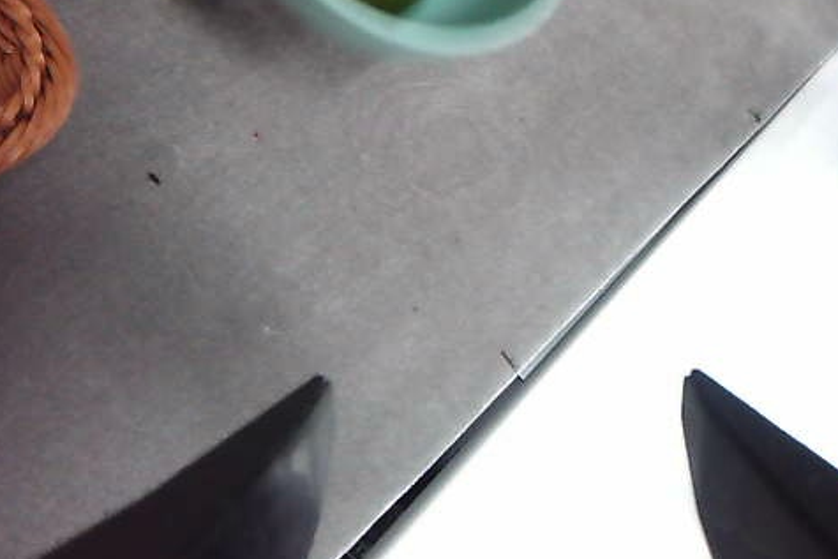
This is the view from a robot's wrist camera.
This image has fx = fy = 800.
tcp to the wicker basket at (6, 71) along the approach axis, how far
I need it in m. Number only.

0.138

How far does the wicker basket at (6, 71) sit to either side of the jaws, in m?

left 0.154

wrist cam: the wicker basket at (6, 71) above or below the jaws' center line, how far
I need it in m.

up 0.023

